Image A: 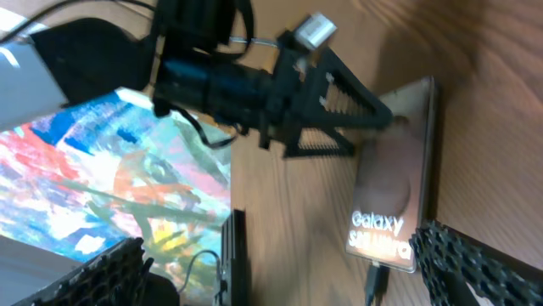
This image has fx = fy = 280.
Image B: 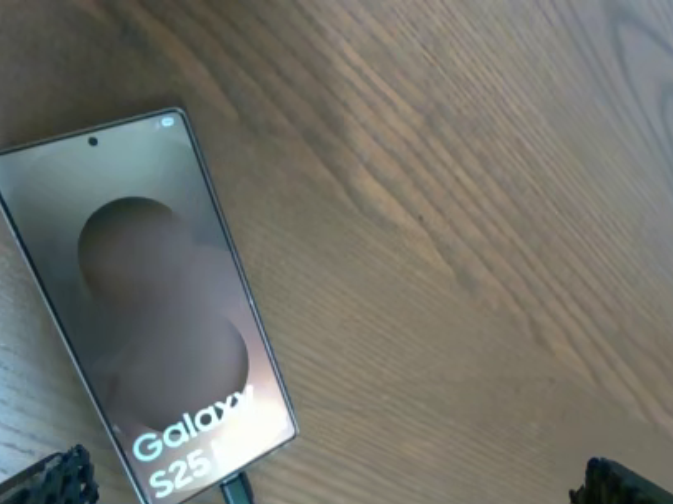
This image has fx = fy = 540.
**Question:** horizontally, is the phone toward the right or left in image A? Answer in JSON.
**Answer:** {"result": "right"}

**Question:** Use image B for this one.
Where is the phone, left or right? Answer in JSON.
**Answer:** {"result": "left"}

